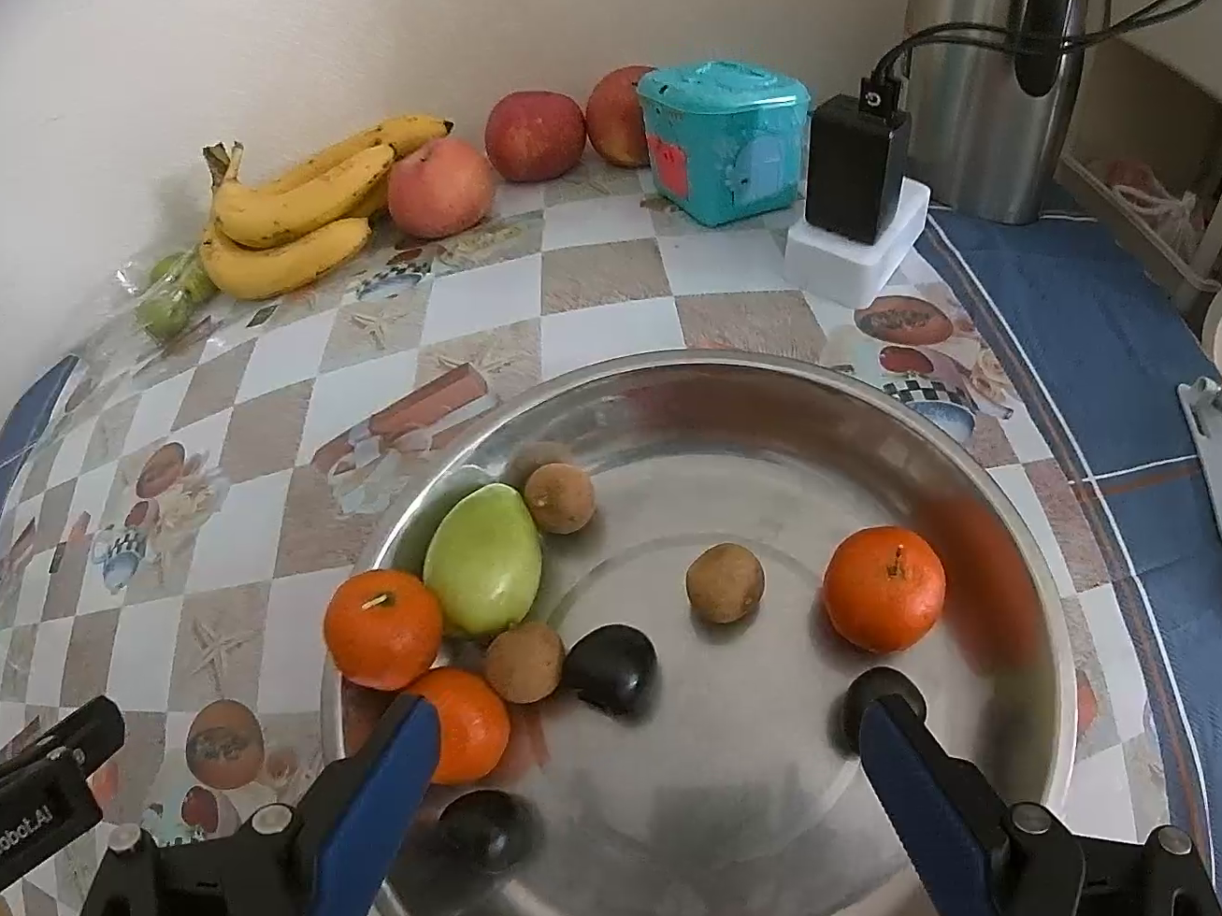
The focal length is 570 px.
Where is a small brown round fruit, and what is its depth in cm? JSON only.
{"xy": [724, 582], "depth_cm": 17.6}
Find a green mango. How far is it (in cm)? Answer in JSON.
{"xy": [480, 570], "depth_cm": 17.5}
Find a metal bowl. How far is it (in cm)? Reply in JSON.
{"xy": [719, 904], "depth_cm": 15.1}
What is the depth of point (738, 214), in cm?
29.5
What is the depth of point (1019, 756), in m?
0.14
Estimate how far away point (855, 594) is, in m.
0.16
